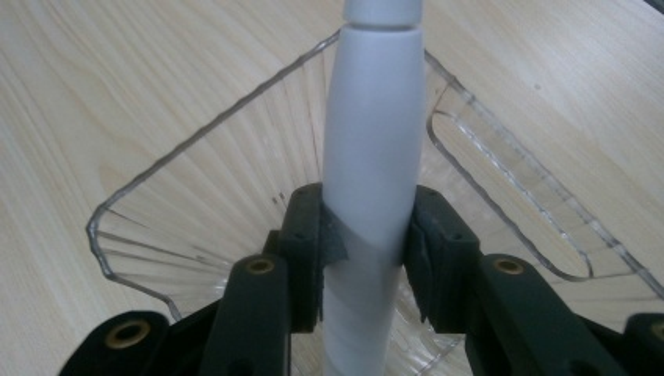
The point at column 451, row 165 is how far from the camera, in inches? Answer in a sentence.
The point at column 451, row 165 lies at roughly 7.8 inches from the camera.

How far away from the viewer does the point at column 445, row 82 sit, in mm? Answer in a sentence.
The distance between the lens and the point at column 445, row 82 is 216 millimeters.

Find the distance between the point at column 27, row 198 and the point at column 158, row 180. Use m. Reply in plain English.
Straight-line distance, the point at column 27, row 198 to the point at column 158, row 180: 0.074 meters.

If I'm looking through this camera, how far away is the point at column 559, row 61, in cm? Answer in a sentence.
From where the picture was taken, the point at column 559, row 61 is about 22.1 centimeters away.

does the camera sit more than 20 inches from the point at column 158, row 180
No.

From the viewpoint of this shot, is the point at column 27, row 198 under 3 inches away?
No.

